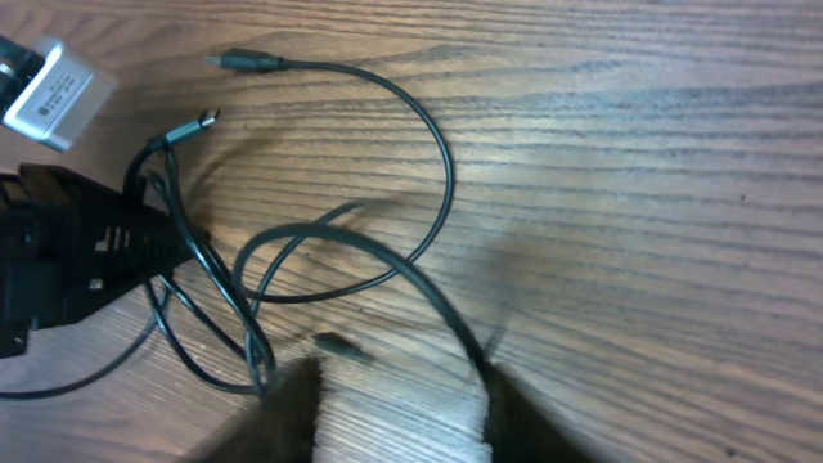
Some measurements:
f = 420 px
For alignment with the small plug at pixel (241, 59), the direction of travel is left.
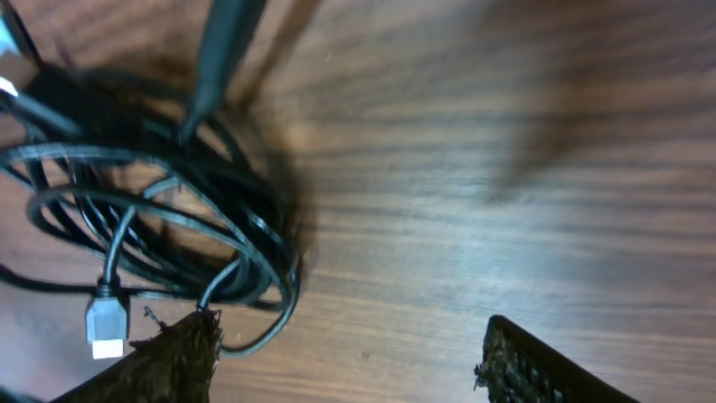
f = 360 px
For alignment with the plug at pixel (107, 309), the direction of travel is left.
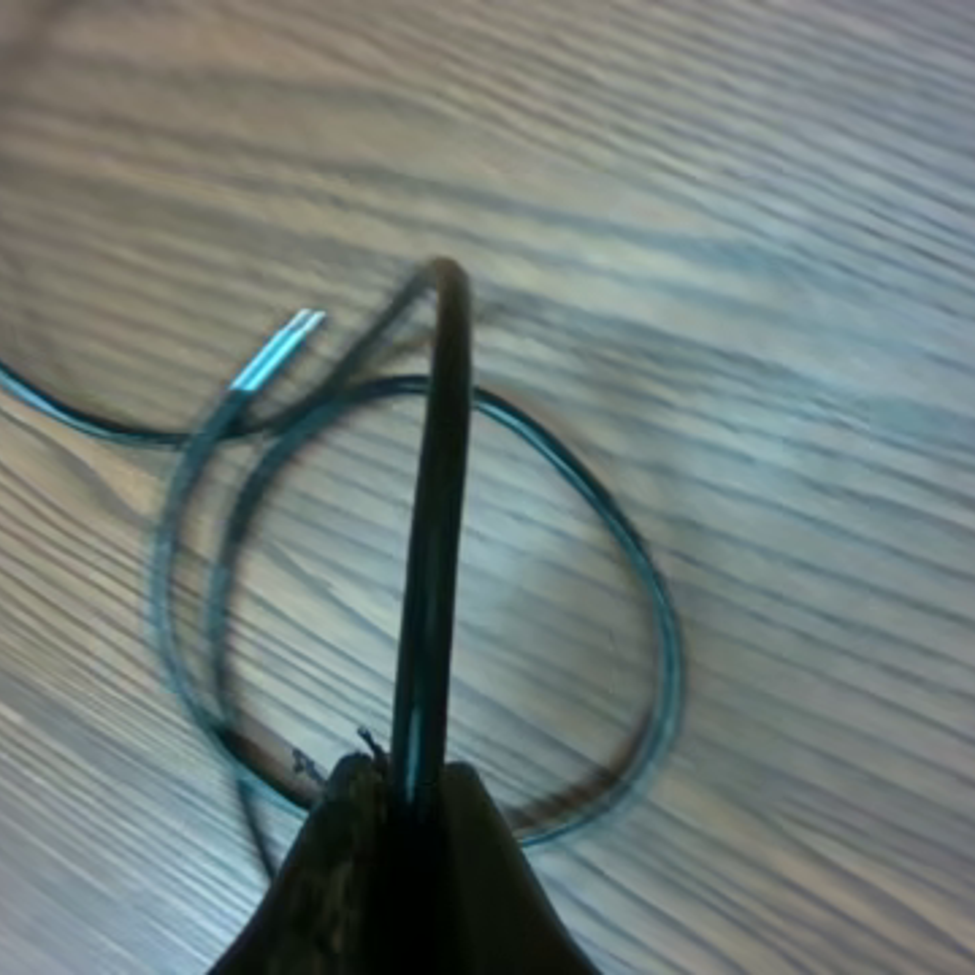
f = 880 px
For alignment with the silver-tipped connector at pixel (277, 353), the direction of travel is left.
